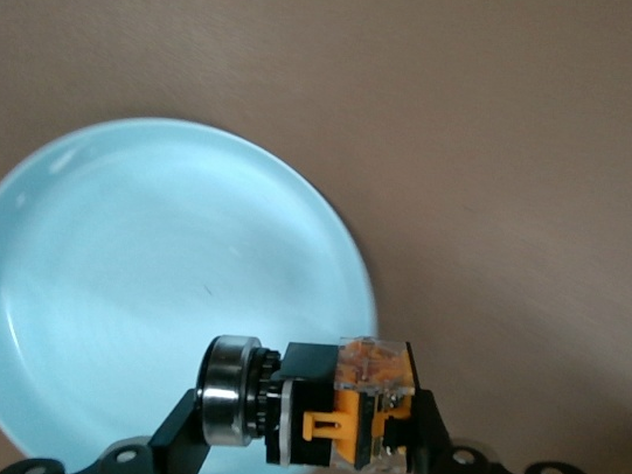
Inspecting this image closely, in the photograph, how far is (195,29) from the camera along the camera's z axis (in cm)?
20.4

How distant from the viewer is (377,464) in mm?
133

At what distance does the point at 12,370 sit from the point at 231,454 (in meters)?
0.11

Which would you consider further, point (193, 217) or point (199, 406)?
point (193, 217)

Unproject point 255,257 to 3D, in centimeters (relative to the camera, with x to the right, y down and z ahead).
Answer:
(-2.8, 1.0, 21.6)

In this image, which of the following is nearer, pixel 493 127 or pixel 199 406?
pixel 199 406

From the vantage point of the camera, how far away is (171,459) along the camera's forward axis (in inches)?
4.73

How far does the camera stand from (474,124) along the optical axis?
208 mm

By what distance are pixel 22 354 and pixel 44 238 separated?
60 mm

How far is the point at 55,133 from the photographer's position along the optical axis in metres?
0.21

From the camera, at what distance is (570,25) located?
199 mm

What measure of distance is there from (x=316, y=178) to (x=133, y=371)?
132 mm

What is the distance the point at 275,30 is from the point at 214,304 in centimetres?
12.8

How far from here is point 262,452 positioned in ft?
0.74

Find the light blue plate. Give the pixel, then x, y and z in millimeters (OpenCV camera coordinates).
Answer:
(136,307), at (-87, 34, 222)

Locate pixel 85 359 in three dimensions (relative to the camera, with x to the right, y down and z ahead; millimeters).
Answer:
(-114, 61, 227)

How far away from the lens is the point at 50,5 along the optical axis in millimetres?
204

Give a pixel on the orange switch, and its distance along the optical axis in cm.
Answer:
(345, 418), 13.1 cm

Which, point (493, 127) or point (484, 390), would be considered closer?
point (493, 127)
